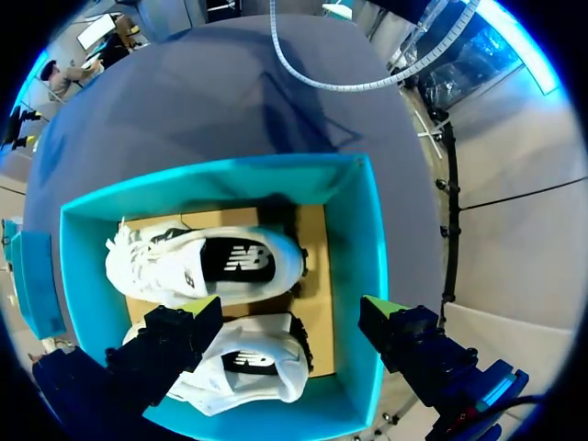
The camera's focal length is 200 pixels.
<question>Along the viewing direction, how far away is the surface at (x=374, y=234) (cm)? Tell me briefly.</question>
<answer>14.1 centimetres, roughly.</answer>
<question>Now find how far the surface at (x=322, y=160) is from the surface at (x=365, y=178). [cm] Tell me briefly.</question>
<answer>I'd say 3.7 centimetres.</answer>
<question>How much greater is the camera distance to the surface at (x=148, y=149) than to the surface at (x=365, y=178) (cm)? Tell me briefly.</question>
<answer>It's 12.1 centimetres deeper.</answer>
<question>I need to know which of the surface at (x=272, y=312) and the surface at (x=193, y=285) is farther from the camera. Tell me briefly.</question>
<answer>The surface at (x=272, y=312) is the more distant one.</answer>
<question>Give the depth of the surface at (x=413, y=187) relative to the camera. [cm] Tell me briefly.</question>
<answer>The depth is 30.0 centimetres.</answer>
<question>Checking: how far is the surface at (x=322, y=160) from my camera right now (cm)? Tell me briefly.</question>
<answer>It's 14.1 centimetres away.</answer>
